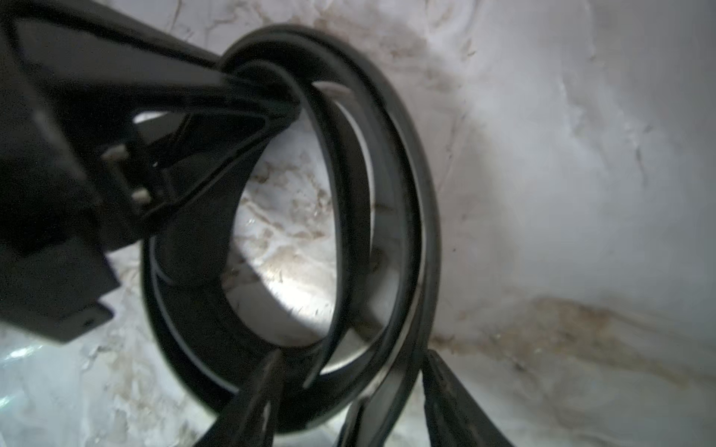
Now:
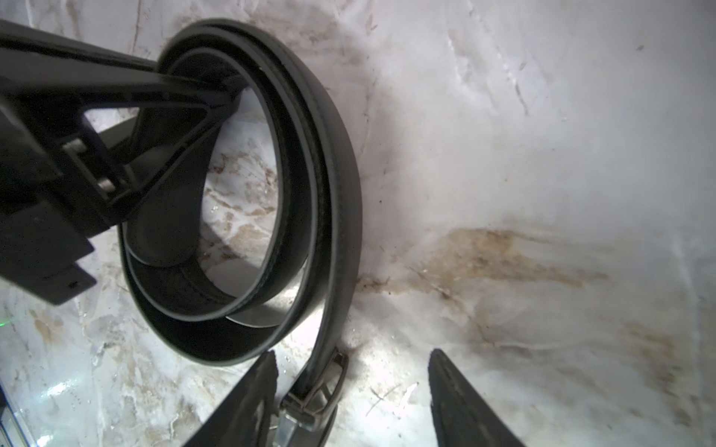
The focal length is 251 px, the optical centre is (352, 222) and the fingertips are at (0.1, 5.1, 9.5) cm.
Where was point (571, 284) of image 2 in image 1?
[674, 381]
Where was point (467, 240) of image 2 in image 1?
[555, 311]
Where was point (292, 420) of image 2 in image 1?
out of view
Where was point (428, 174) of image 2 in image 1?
[517, 230]
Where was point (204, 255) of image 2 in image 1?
[232, 271]
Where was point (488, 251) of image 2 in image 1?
[577, 328]
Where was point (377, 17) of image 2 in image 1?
[476, 43]
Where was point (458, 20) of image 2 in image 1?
[576, 65]
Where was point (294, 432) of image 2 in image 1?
out of view
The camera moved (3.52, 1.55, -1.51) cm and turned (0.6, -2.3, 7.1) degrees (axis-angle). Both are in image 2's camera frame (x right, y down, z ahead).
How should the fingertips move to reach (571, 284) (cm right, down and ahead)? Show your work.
In image 1: (674, 381)
Lens distortion: small
Without the rotation = (674, 381) rotated by (-0.6, 2.3, -7.1) degrees = (723, 350)
Shift in x = 723 - 571 = 152 px
Pixels from centre = 723 - 352 = 371 px
Depth = (focal length × move right - pixels from centre × move ahead) / shift = (251 × 3.52 - 371 × (-1.51)) / 152 = (883.52 - (-560.21)) / 152 = 1443.73 / 152 = 9.5 cm
Right of the camera = (x - centre x) × depth / focal length = (571 - 352) × 9.5 / 251 = 8.3 cm
Down from the camera = (y - centre y) × depth / focal length = (284 - 222) × 9.5 / 251 = 2.3 cm
Offset = (right, down, depth) - fingertips = (8.3, 2.3, 9.5) - (0.1, 5.1, 9.5) = (8.2, -2.8, 0.0) cm
Between the fingers? no
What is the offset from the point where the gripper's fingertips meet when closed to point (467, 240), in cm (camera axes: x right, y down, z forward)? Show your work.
In image 1: (555, 311)
Lens distortion: small
Without the rotation = (555, 311) rotated by (-0.6, 2.3, -7.1) degrees = (583, 290)
Shift in x = 583 - 467 = 116 px
Pixels from centre = 583 - 352 = 231 px
Depth = (focal length × move right - pixels from centre × move ahead) / shift = (251 × 3.52 - 231 × (-1.51)) / 116 = (883.52 - (-348.81)) / 116 = 1232.33 / 116 = 10.6 cm
Right of the camera = (x - centre x) × depth / focal length = (467 - 352) × 10.6 / 251 = 4.9 cm
Down from the camera = (y - centre y) × depth / focal length = (240 - 222) × 10.6 / 251 = 0.8 cm
Offset = (right, down, depth) - fingertips = (4.9, 0.8, 10.6) - (0.1, 5.1, 9.5) = (4.8, -4.3, 1.1) cm
Between the fingers? no
